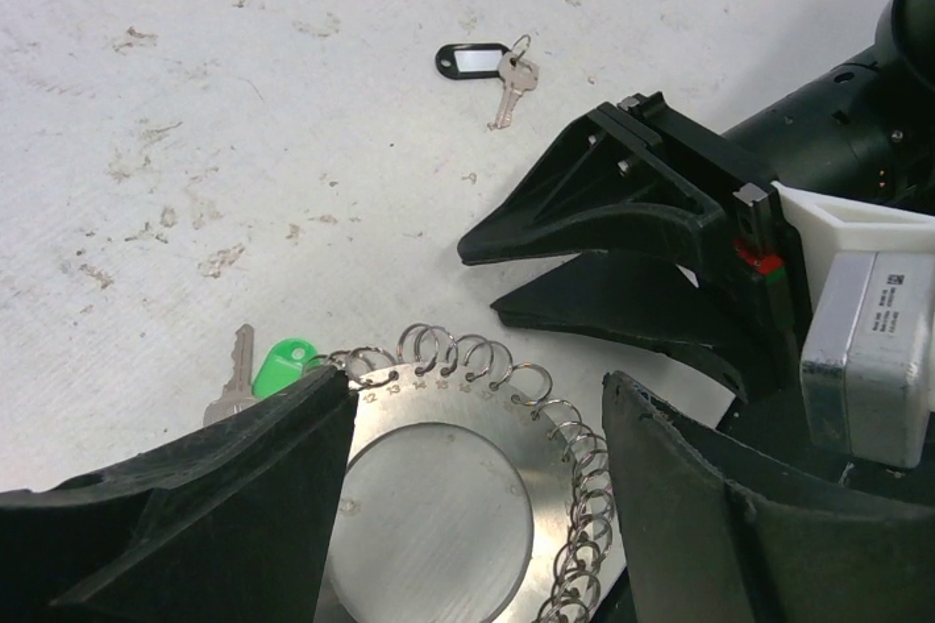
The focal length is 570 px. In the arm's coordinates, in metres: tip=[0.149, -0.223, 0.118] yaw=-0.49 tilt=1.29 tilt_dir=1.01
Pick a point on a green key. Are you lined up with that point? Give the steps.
Green key: at (289, 356)
Going straight down, the gripper lands at: (423, 447)
Error right in the image ≈ -0.061 m
Error up in the image ≈ 0.036 m
Image right, in the arm's axes = (cos(yaw), sin(yaw)) = (cos(-0.49), sin(-0.49)) = (0.882, -0.471)
Image up, in the arm's axes = (-sin(yaw), cos(yaw)) = (0.471, 0.882)
Move = error right × image right + error up × image up = -0.061 × (0.882, -0.471) + 0.036 × (0.471, 0.882) = (-0.037, 0.060) m
Target = tip + move = (0.149, -0.223) + (-0.037, 0.060) = (0.112, -0.163) m
Length of the move = √((-0.037)² + 0.060²) = 0.070 m
Lined up (within 0.02 m)? 0.070 ≥ 0.02, so no
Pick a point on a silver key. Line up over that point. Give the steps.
Silver key: at (518, 70)
Going straight down, the gripper lands at: (423, 447)
Error right in the image ≈ 0.042 m
Error up in the image ≈ 0.222 m
Image right, in the arm's axes = (cos(yaw), sin(yaw)) = (cos(-0.49), sin(-0.49)) = (0.882, -0.471)
Image up, in the arm's axes = (-sin(yaw), cos(yaw)) = (0.471, 0.882)
Move = error right × image right + error up × image up = 0.042 × (0.882, -0.471) + 0.222 × (0.471, 0.882) = (0.142, 0.176) m
Target = tip + move = (0.149, -0.223) + (0.142, 0.176) = (0.291, -0.047) m
Length of the move = √(0.142² + 0.176²) = 0.226 m
Lined up to begin with (within 0.02 m)? 0.226 ≥ 0.02, so no
